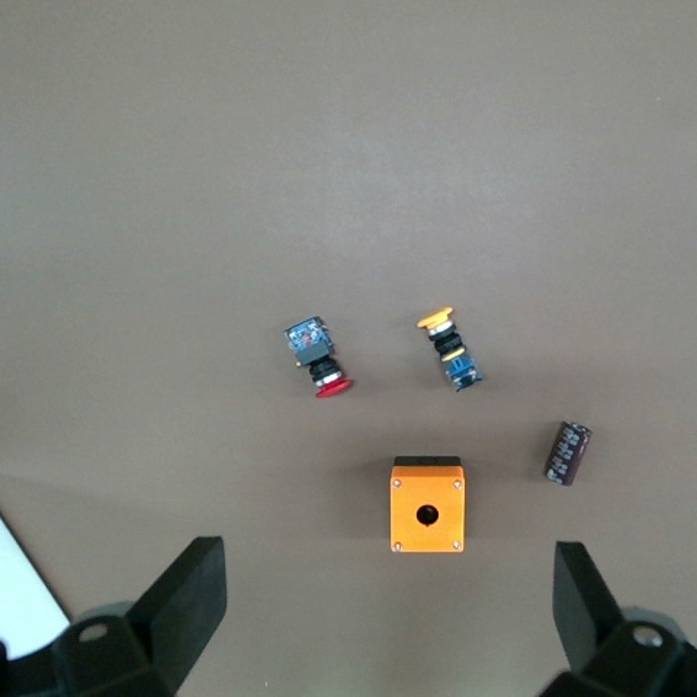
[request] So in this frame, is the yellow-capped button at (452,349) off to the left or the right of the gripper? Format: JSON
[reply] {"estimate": "right"}
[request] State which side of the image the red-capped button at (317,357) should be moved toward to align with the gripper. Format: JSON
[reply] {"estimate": "right"}
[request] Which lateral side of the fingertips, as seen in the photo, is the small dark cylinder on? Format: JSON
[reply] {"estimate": "right"}
